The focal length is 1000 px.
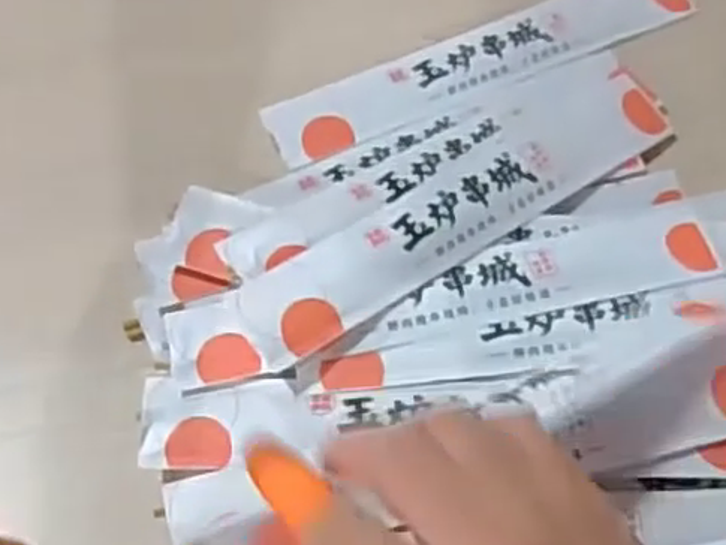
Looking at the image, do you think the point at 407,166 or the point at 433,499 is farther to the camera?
the point at 407,166

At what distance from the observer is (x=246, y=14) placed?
59.8 centimetres

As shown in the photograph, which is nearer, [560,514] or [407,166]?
[560,514]

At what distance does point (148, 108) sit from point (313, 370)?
0.639 feet

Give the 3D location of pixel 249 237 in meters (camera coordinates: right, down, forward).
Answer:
(-0.057, -0.018, 0.498)

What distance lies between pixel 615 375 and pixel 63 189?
0.995ft

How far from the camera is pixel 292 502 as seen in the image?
0.300 meters

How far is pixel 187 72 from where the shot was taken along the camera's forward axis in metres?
0.583

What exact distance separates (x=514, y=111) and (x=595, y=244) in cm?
9.9

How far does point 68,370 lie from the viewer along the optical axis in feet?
1.650

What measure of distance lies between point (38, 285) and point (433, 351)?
0.674 ft

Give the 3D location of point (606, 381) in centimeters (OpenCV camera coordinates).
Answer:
(10.4, 4.6, 42.7)

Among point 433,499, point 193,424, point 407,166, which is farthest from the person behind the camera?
point 407,166

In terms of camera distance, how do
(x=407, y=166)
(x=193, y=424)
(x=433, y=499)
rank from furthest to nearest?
(x=407, y=166)
(x=193, y=424)
(x=433, y=499)

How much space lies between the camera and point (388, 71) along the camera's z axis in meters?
0.595

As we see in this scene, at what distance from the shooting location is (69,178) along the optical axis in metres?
0.540

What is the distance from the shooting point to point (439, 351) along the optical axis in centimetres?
48.2

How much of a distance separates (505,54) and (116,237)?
0.254 m

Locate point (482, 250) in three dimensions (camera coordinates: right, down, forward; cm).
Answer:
(6.1, -1.1, 51.5)

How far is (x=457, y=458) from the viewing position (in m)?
0.289

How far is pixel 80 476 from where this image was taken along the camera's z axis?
1.614 ft

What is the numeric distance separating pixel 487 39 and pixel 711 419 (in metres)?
0.269

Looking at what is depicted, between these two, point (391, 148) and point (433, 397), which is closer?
point (433, 397)
